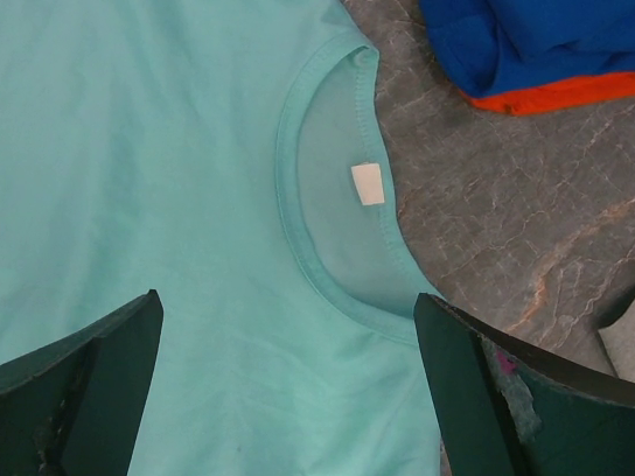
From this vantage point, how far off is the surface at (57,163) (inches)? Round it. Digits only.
11
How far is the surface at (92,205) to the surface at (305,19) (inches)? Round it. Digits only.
7
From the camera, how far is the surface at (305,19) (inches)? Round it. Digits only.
12
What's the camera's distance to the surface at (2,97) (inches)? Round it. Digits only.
11
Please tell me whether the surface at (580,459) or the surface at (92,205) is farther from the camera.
surface at (92,205)
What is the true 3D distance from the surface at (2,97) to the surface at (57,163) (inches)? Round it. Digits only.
2
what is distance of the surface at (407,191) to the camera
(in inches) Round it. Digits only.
12
